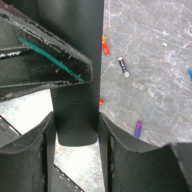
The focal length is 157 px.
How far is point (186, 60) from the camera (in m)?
0.323
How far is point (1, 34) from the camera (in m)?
0.069
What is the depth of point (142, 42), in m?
0.332
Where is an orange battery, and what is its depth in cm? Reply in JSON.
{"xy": [106, 44], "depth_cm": 33.0}
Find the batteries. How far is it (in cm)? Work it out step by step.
Location: (123, 66)
Edge pixels: (119, 57), (127, 76)
Size in the image = sqrt((127 - 119)^2 + (76 - 57)^2) = 21 px
Real size: about 4.3 cm
Distance = focal length * real size / size in the image = 157 * 4.3 / 21 = 32.1 cm
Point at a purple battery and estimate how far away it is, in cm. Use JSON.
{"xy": [138, 129], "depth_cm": 31.9}
